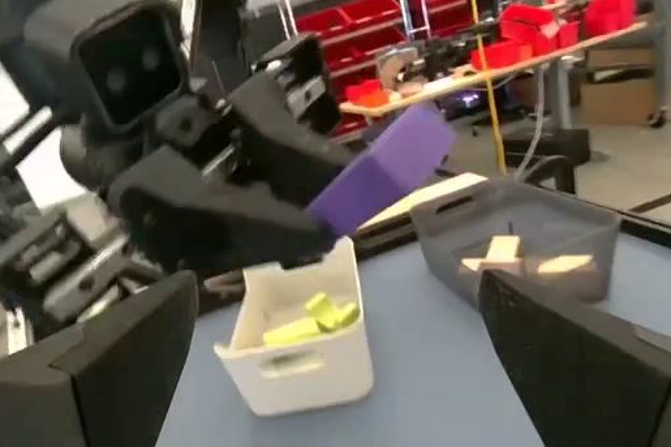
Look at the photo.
the purple block @ x=391, y=168 distance from lens - 4 inches
